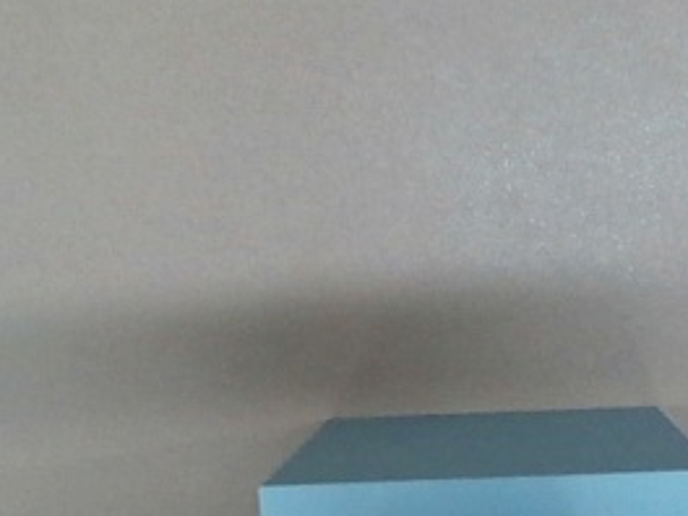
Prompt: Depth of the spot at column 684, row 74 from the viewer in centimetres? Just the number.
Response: 26

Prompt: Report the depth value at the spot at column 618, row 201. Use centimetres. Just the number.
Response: 26

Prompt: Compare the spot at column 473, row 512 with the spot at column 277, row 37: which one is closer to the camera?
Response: spot at column 473, row 512

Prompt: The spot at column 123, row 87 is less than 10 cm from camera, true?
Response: No

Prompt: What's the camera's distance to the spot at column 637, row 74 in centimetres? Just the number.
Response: 26

